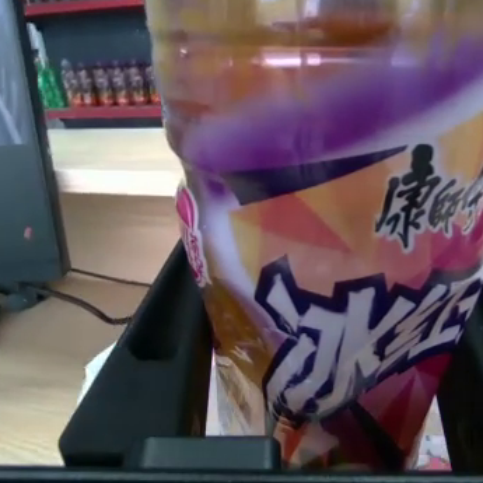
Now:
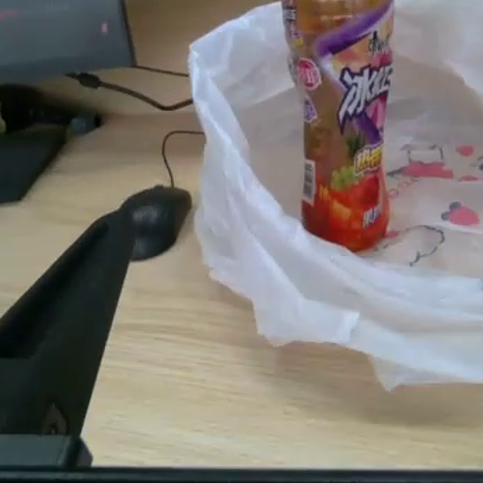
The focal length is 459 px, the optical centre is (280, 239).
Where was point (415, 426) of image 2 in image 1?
out of view
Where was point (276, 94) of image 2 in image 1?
hidden
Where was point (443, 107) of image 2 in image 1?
hidden
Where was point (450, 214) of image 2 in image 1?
out of view
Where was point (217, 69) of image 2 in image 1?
hidden
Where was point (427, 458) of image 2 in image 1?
out of view
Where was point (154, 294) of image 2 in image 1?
out of view
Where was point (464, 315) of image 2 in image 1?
out of view
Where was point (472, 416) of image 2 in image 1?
out of view
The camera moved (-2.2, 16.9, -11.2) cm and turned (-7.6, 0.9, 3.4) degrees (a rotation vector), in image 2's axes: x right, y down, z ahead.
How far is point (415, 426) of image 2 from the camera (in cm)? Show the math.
Same point in image 1: out of view, so can't triangulate
Estimated depth ≈ 22.4 cm
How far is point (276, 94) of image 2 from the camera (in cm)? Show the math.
Same point in image 1: hidden, so can't triangulate
Estimated depth ≈ 39.1 cm
